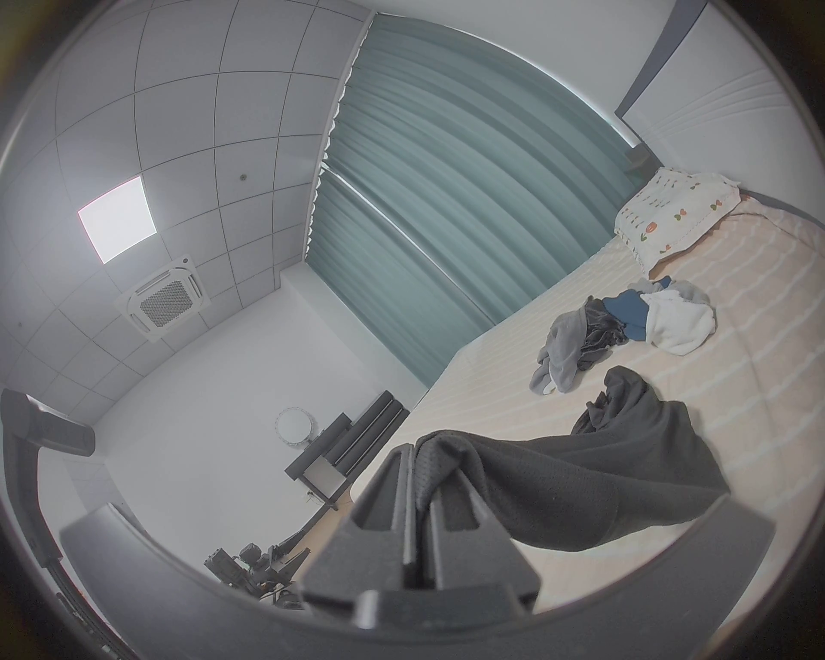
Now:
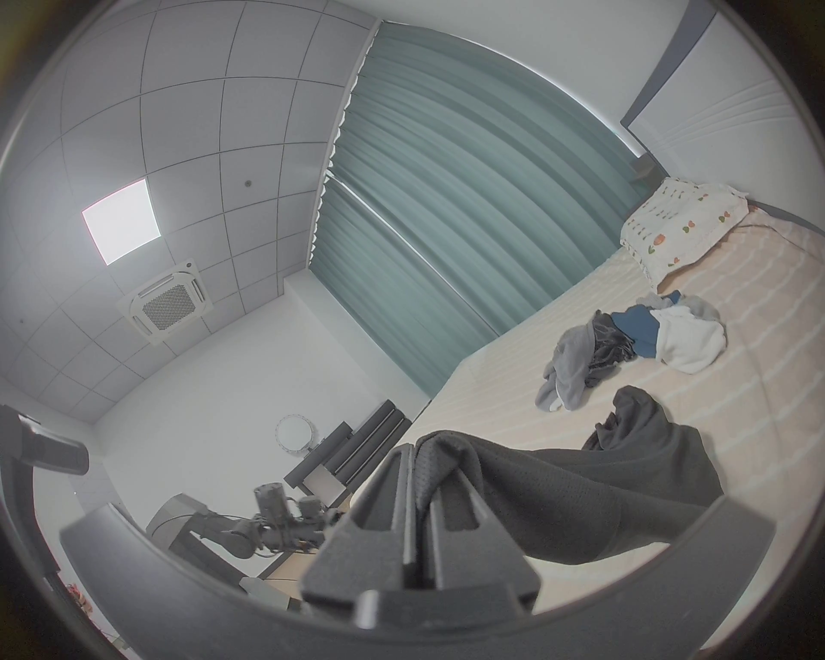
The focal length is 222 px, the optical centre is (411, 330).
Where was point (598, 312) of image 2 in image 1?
[591, 298]
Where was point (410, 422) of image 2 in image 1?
[408, 411]
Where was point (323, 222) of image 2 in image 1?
[318, 214]
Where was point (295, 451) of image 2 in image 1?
[295, 443]
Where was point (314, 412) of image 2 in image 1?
[313, 404]
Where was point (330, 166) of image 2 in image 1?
[325, 159]
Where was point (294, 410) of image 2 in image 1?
[293, 403]
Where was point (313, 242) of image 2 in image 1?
[308, 235]
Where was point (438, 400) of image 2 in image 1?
[436, 389]
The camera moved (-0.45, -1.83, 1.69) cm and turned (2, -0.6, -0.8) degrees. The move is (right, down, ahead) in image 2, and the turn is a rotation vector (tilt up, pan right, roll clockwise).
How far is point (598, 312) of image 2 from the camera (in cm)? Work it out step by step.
In image 1: (591, 298)
Lens distortion: too large to triangulate
Depth by eye ≈ 54.2 cm
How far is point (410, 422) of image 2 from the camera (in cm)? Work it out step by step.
In image 1: (408, 411)
Lens distortion: small
Without the rotation = (408, 411) rotated by (-2, 0.6, 0.8) degrees = (409, 420)
Disparity in y = 420 - 422 = -2 px, too small to triangulate
Depth by eye ≈ 293.2 cm
